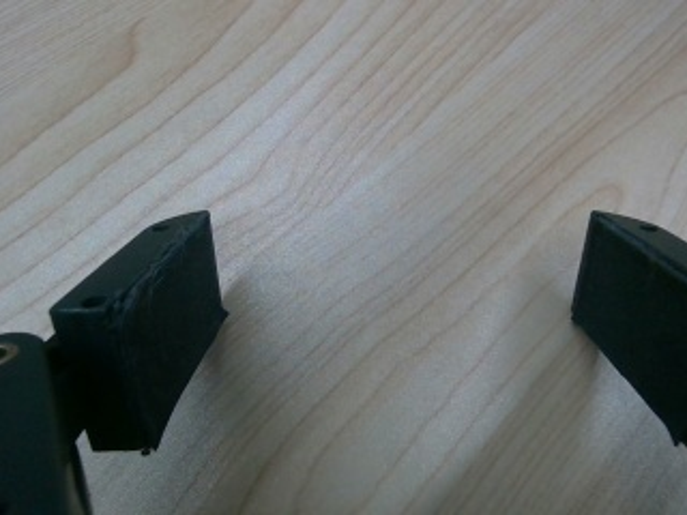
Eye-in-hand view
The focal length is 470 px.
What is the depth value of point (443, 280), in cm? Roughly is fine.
Roughly 11 cm
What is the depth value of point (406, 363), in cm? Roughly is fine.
Roughly 10 cm
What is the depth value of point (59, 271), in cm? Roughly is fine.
Roughly 11 cm
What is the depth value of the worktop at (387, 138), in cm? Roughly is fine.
Roughly 12 cm
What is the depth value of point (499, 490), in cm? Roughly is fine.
Roughly 9 cm
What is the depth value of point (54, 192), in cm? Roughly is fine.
Roughly 12 cm
